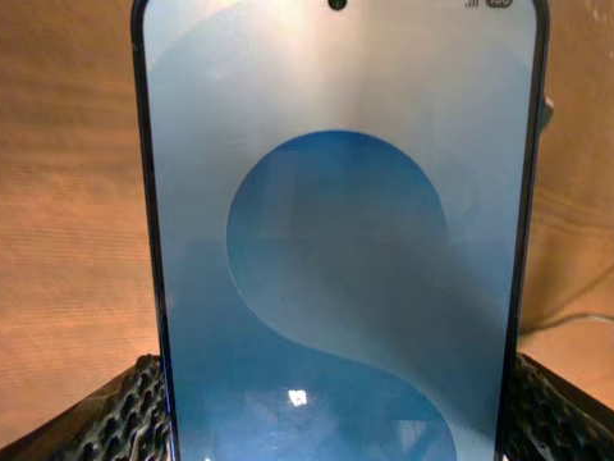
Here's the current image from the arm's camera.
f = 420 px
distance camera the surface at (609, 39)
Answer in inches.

12.3

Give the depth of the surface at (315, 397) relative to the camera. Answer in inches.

3.5

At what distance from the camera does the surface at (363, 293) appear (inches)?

3.3

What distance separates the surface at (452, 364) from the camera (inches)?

3.4

